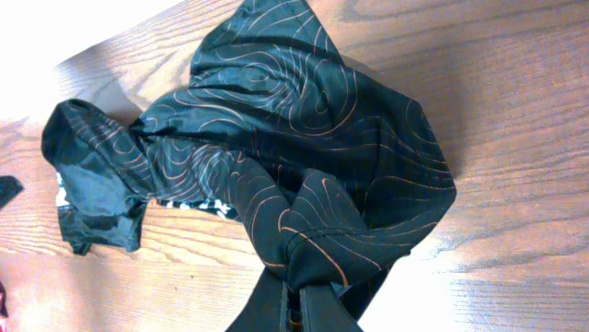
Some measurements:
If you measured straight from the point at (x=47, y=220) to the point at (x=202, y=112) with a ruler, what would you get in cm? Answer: 45.4 centimeters
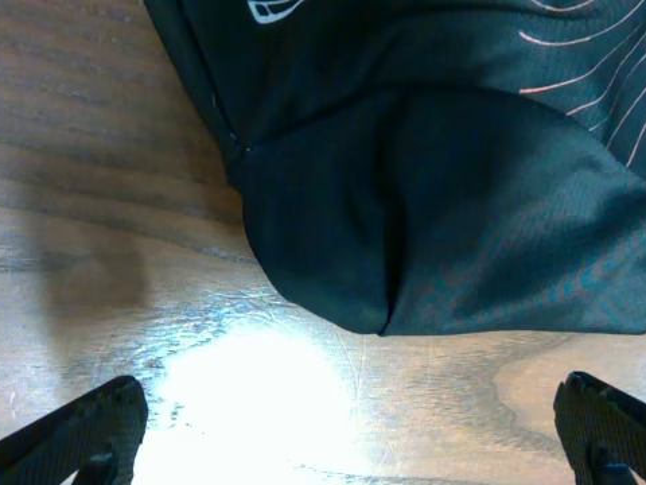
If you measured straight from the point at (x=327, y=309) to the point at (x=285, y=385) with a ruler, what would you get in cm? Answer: 3.4 centimeters
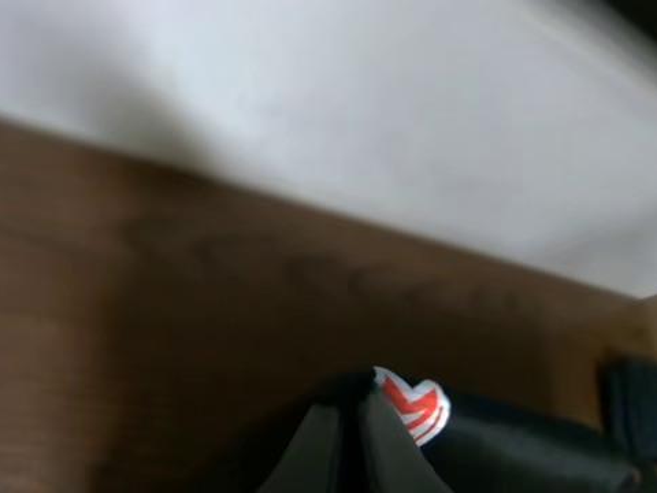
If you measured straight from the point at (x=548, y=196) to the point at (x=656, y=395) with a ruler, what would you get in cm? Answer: 50.6 centimeters
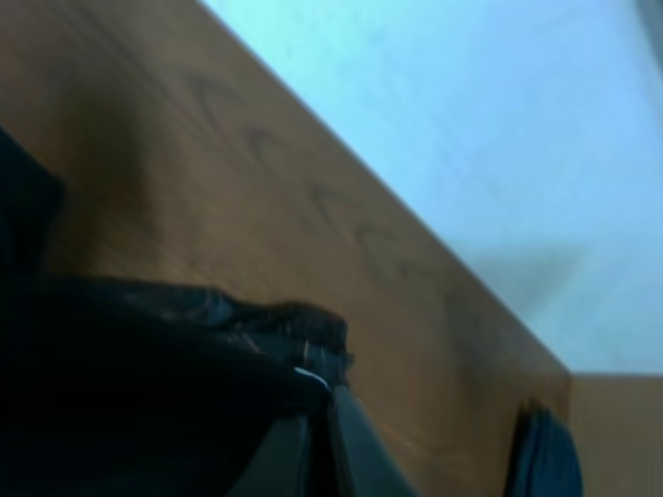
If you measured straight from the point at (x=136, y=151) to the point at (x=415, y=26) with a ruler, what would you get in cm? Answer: 31.9 centimeters
